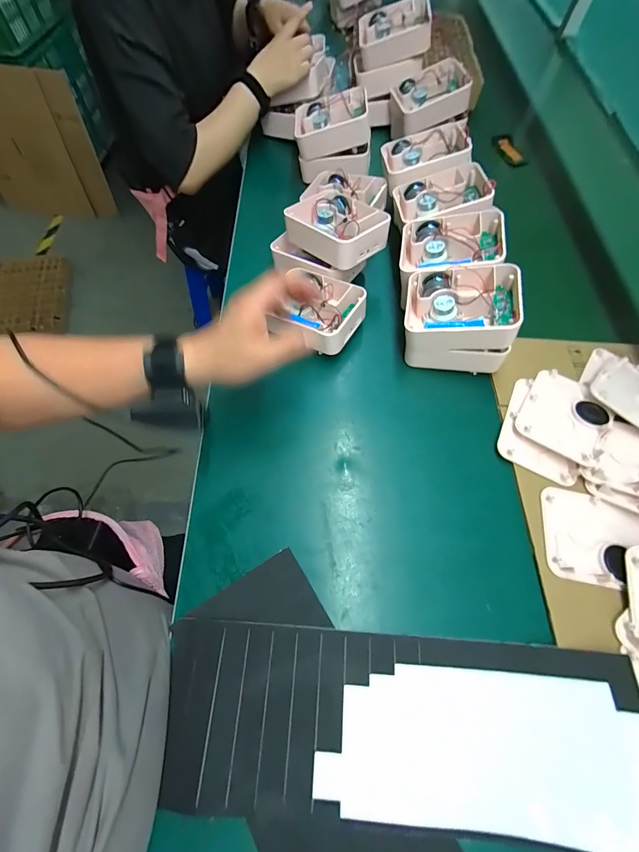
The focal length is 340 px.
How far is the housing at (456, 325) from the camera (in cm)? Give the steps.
Opposite edges: (403, 318), (523, 318)
Physical span ≈ 15.8 cm
Apparent span = 523 - 403 = 120 px
Depth = focal length × physical span / apparent span = 340 × 15.8 / 120 = 44.8 cm
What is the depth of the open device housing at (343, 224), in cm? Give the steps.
Opposite edges: (287, 207), (381, 250)
Physical span ≈ 14.5 cm
Apparent span = √((381 - 287)² + (250 - 207)²) = 103 px
Depth = focal length × physical span / apparent span = 340 × 14.5 / 103 = 47.9 cm
